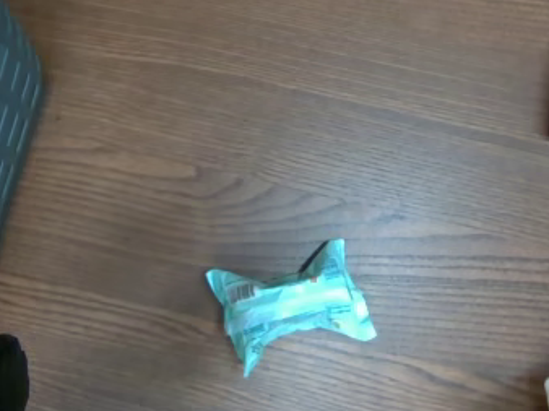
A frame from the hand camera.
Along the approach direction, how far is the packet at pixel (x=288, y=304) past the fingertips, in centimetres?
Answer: The packet at pixel (x=288, y=304) is 25.0 centimetres ahead.
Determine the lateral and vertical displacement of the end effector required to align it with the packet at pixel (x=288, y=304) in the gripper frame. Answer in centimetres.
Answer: Shift 0.8 centimetres left and 19.1 centimetres down.
